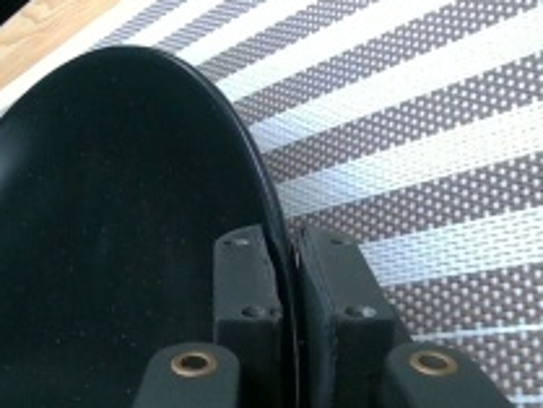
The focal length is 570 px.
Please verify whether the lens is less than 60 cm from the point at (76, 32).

Yes.

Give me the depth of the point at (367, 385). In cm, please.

7.5

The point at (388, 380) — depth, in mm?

68

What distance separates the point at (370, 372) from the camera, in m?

0.075

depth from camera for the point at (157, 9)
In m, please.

0.236

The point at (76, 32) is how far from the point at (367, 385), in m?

0.257

